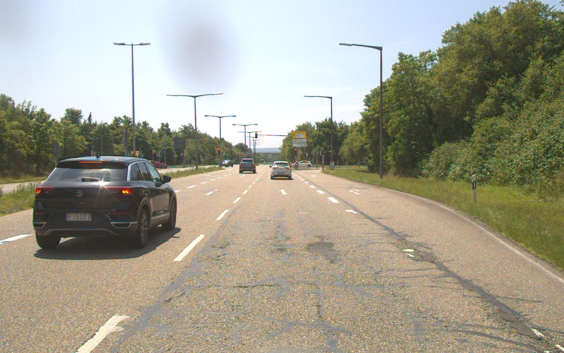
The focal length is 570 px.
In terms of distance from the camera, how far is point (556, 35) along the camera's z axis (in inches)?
1493

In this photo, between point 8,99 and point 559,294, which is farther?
point 8,99

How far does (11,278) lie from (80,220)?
1533mm

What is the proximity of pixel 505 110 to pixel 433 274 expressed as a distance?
98.9 feet

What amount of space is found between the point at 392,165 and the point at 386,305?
46351 millimetres

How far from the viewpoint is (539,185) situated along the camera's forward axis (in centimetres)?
2237

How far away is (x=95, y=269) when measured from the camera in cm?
790

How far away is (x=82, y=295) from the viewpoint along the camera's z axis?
643 cm

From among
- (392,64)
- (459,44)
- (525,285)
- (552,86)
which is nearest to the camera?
(525,285)

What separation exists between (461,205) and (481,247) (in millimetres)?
7929

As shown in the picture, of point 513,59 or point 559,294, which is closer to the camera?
point 559,294

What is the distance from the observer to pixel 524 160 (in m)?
25.0

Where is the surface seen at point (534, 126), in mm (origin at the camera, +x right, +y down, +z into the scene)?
(12491, -2342, 27553)

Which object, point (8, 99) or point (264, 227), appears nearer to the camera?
point (264, 227)

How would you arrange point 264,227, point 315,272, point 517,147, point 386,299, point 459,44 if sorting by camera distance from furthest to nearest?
point 459,44, point 517,147, point 264,227, point 315,272, point 386,299

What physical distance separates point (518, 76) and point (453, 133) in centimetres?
791

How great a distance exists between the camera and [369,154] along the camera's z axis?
204 feet

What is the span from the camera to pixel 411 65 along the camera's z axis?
4932 centimetres

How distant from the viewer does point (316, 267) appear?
8.17 metres

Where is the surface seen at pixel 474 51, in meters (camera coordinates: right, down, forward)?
(14.37, -8.89, 41.64)

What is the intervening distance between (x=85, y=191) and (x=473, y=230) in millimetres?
7828

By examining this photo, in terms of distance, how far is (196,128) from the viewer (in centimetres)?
6900

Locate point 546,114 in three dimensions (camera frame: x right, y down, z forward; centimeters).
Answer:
(1325, -297, 2787)
